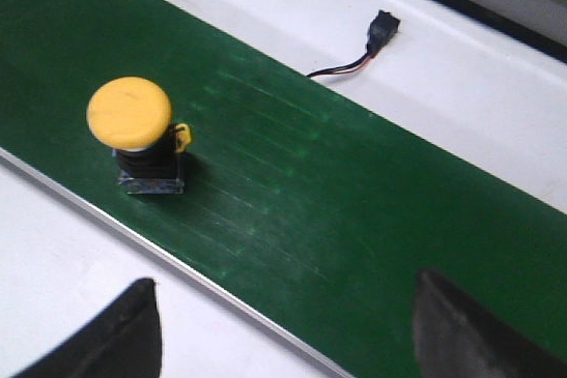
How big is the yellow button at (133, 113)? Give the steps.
Physical size ~ 3.6 cm
Endpoints: (87, 113), (171, 113)
Size in pixels = 171 - 87 = 84 px
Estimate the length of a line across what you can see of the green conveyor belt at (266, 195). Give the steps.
Physical size ~ 14.1 cm
Endpoints: (220, 284), (324, 88)
Size in pixels = sqrt((324 - 220)**2 + (284 - 88)**2) = 222 px
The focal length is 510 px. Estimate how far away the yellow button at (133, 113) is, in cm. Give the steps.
Distance from the camera = focal length * physical size / size in pixels = 510 * 3.6 / 84 = 21.9 cm
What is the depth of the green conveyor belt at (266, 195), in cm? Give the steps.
Distance from the camera = focal length * physical size / size in pixels = 510 * 14.1 / 222 = 32.4 cm
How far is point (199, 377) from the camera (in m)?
0.327
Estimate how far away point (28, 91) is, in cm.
32.5
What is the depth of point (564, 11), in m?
0.402
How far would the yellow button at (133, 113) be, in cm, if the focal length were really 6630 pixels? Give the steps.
Distance from the camera = focal length * physical size / size in pixels = 6630 * 3.6 / 84 = 284.1 cm
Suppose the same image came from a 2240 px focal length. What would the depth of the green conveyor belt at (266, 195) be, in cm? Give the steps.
Distance from the camera = focal length * physical size / size in pixels = 2240 * 14.1 / 222 = 142.3 cm
